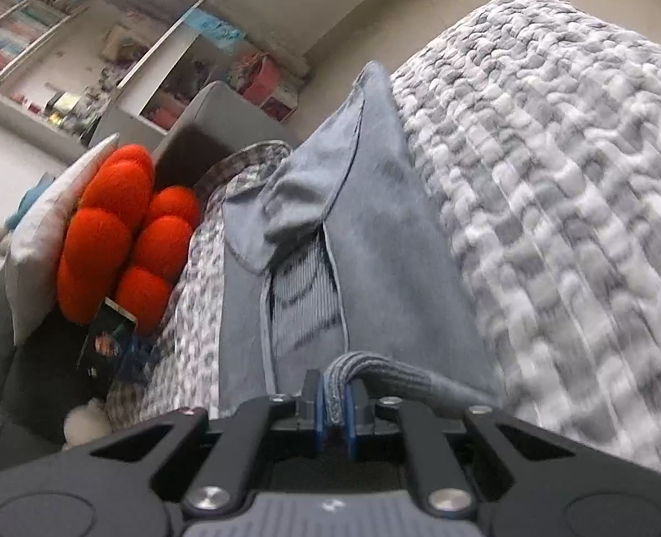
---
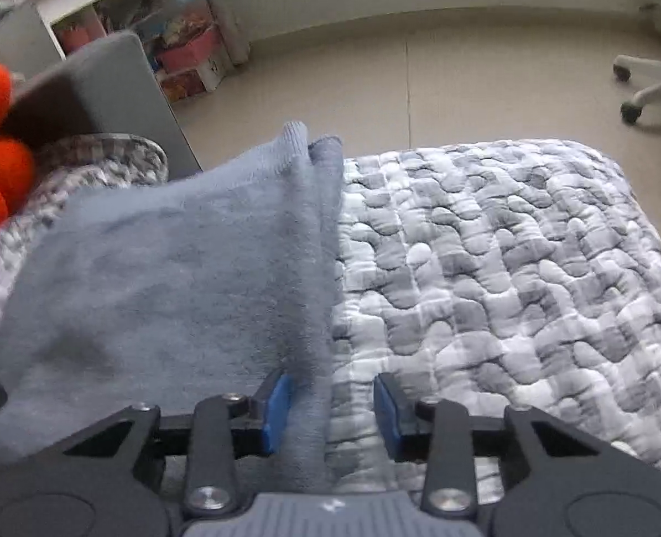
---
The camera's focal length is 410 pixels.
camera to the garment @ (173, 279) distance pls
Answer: 23.6cm
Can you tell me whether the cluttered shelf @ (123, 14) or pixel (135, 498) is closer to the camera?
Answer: pixel (135, 498)
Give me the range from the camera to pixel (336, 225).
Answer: 24.6cm
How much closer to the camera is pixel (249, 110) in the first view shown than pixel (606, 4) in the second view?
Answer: 45.3cm
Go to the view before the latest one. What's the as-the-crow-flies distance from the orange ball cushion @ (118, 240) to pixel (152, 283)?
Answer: 10.2cm
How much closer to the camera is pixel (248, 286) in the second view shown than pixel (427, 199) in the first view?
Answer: 7.6cm
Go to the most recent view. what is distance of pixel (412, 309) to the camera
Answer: 19.9cm
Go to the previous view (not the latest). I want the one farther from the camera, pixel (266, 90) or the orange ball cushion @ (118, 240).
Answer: pixel (266, 90)
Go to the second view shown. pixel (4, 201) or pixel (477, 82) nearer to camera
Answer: pixel (4, 201)
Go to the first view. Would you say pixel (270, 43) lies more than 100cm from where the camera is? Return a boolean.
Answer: true
